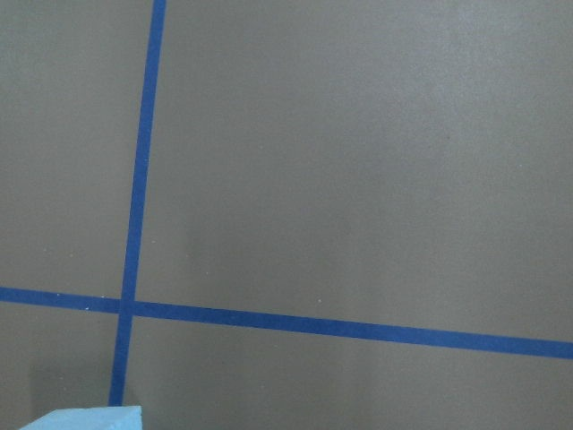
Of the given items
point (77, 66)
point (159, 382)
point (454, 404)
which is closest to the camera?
point (454, 404)

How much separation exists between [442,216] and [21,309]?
0.298 meters

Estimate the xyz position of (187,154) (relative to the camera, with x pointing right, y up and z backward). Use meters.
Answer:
(-0.069, 0.041, -0.289)

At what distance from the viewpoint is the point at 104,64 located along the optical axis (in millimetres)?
303

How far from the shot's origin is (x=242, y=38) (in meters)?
0.293

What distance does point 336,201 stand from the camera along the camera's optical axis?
27.5 centimetres

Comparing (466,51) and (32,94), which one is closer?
(466,51)

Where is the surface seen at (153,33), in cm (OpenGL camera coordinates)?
(-9.7, 13.1, -30.1)

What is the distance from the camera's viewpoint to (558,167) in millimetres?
261

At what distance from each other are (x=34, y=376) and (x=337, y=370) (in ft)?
0.689

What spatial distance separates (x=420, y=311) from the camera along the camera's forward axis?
0.262 meters

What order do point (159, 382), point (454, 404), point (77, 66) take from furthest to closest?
point (77, 66), point (159, 382), point (454, 404)

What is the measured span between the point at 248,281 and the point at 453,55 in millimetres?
203

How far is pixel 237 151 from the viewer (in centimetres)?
28.5

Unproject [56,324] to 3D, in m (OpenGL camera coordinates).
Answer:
(-0.161, -0.078, -0.288)

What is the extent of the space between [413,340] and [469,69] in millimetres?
181

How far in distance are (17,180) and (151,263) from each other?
0.121 metres

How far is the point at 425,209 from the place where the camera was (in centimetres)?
26.8

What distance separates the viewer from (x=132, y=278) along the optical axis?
285 mm

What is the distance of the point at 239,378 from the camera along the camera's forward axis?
0.271 m

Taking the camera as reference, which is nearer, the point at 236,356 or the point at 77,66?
the point at 236,356

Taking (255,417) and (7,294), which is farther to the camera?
(7,294)

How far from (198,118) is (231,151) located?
0.113 feet
